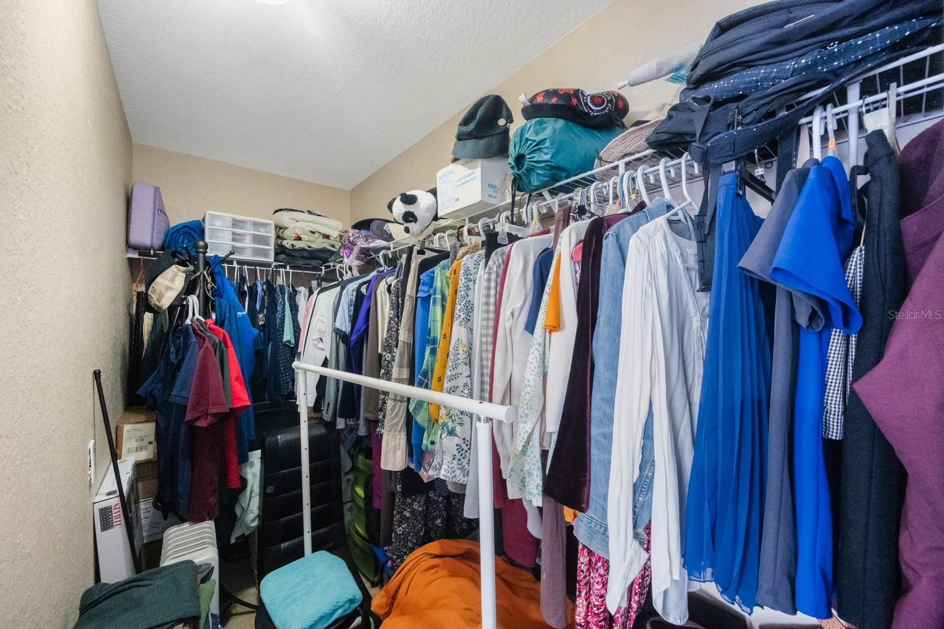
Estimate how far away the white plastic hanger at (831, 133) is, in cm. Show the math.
Opposite edges: (830, 103), (832, 155)
Real span ≈ 9.8 cm
Apparent span = sqrt((832 - 830)^2 + (155 - 103)^2) = 52 px
Focal length ≈ 390 px
Distance = focal length * real span / apparent span = 390 * 9.8 / 52 = 73.5 cm
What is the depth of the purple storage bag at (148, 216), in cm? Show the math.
Opposite edges: (151, 184), (146, 250)
Real span ≈ 36.6 cm
Apparent span = sqrt((151 - 146)^2 + (250 - 184)^2) = 66 px
Distance = focal length * real span / apparent span = 390 * 36.6 / 66 = 216.3 cm
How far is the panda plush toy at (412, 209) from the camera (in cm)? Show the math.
Opposite edges: (387, 207), (437, 207)
Real span ≈ 24.2 cm
Apparent span = 437 - 387 = 50 px
Distance = focal length * real span / apparent span = 390 * 24.2 / 50 = 188.8 cm
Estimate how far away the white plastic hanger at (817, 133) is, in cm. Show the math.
Opposite edges: (817, 106), (816, 159)
Real span ≈ 9.9 cm
Apparent span = sqrt((817 - 816)^2 + (159 - 106)^2) = 53 px
Distance = focal length * real span / apparent span = 390 * 9.9 / 53 = 72.8 cm
